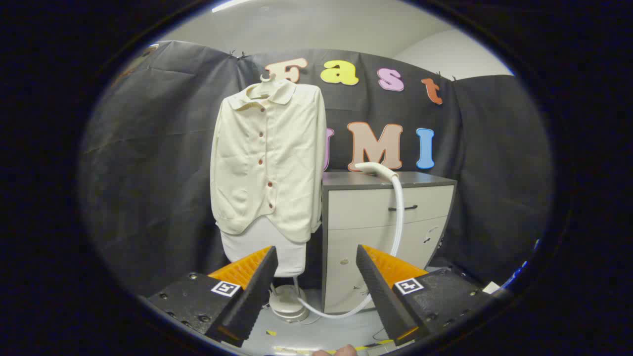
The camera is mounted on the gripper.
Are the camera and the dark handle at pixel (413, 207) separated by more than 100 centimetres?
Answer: no
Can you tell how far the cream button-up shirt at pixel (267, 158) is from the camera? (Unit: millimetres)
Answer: 495 millimetres
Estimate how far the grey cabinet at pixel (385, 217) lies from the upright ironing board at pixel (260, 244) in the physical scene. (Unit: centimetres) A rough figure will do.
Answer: 46 centimetres
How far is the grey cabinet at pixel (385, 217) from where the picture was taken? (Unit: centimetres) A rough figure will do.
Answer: 51 centimetres
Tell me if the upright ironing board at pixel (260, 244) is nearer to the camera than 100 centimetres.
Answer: yes
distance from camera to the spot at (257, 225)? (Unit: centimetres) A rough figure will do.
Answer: 52 centimetres
